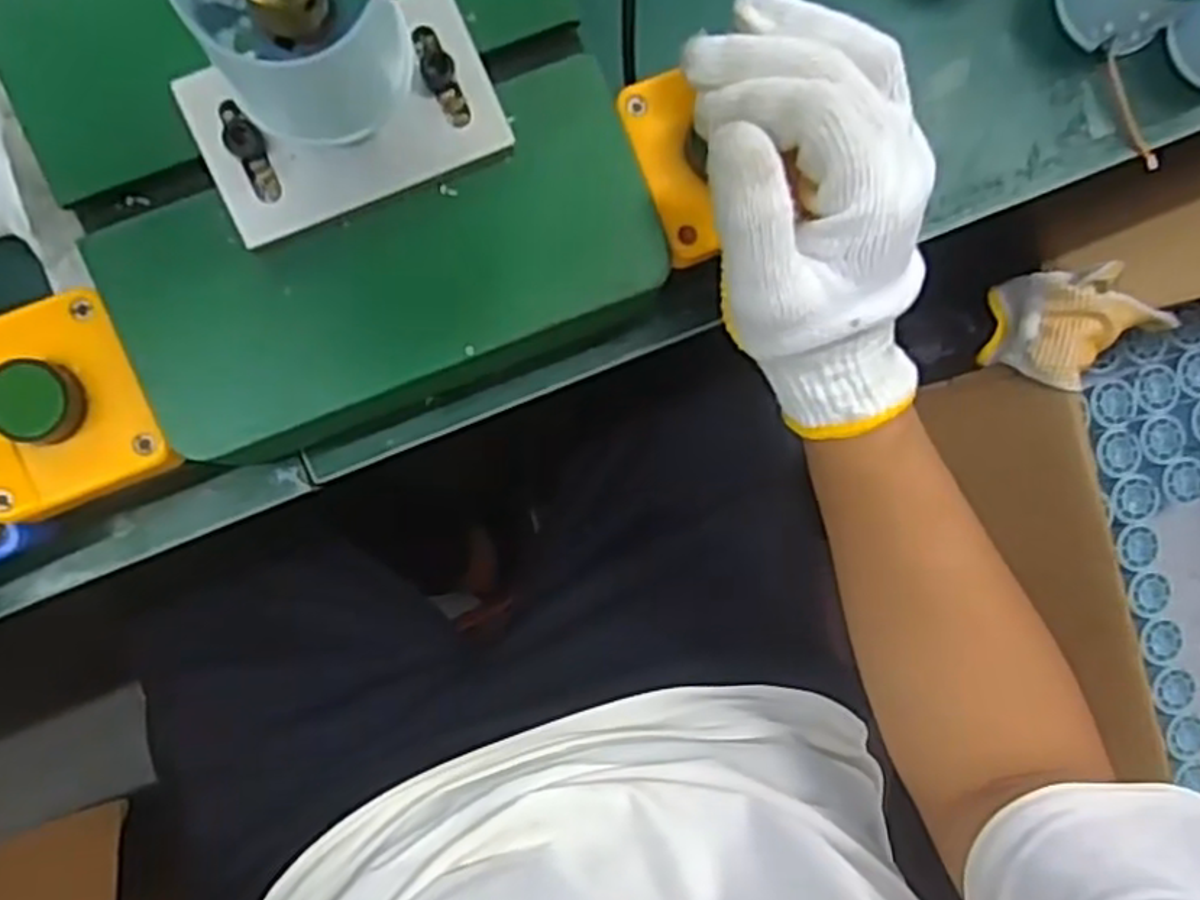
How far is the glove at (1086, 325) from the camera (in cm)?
76.8
